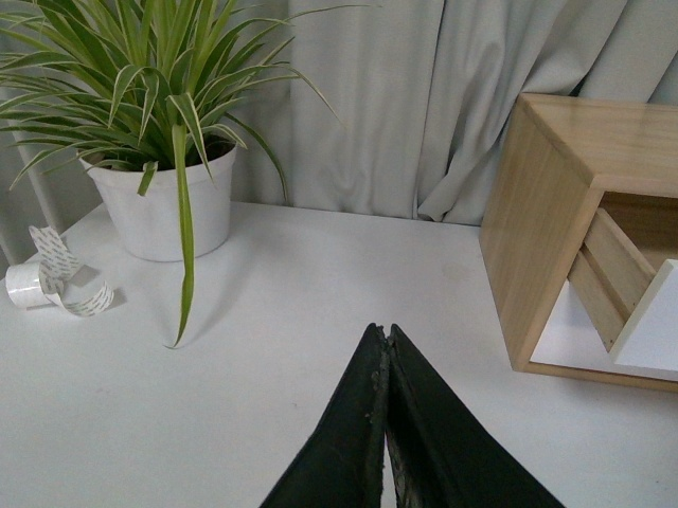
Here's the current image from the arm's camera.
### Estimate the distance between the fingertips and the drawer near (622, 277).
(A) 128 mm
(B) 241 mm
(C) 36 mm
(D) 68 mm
B

